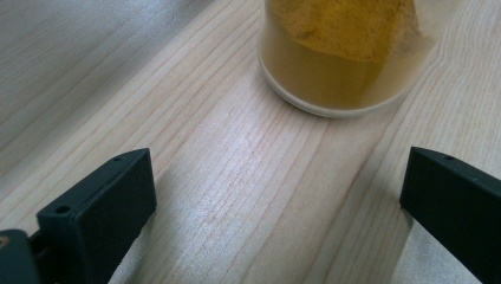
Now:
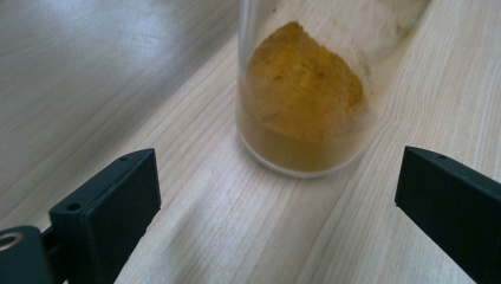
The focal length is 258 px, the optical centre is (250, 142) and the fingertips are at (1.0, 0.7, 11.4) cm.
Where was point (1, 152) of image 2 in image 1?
out of view
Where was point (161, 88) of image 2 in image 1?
[169, 22]
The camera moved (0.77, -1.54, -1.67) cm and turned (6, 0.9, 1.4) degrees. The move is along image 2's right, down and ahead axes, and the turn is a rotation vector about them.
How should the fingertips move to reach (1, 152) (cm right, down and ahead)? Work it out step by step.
Match in image 1: out of view, so can't triangulate
Depth by eye ≈ 14.0 cm
Right of the camera ≈ -13.7 cm
Down from the camera ≈ 0.5 cm
From the fingertips = (right, down, depth) - fingertips = (-13.7, 0.5, 14.0) - (1.0, 0.7, 11.4) = (-14.7, -0.2, 2.6) cm
If I closed now, would that point be between the fingertips? no
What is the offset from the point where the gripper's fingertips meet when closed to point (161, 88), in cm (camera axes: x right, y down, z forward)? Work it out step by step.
Match in image 1: (169, 22)
Lens distortion: small
Without the rotation = (169, 22) rotated by (-6, -0.9, -1.4) degrees = (165, 55)
Shift in y = 55 - 88 = -33 px
Pixels from centre = 55 - 142 = -87 px
Depth = (focal length · move down - pixels from centre · move ahead) / shift = (258 · (-1.54) - (-87) · (-1.67)) / (-33) = (-397.32 - 145.29) / (-33) = -542.61 / (-33) = 16.4 cm
Right of the camera = (x - centre x) · depth / focal length = (161 - 250) · 16.4 / 258 = -5.7 cm
Down from the camera = (y - centre y) · depth / focal length = (88 - 142) · 16.4 / 258 = -3.4 cm
From the fingertips = (right, down, depth) - fingertips = (-5.7, -3.4, 16.4) - (1.0, 0.7, 11.4) = (-6.7, -4.1, 5.0) cm
If I closed now, would that point be between the fingertips? no
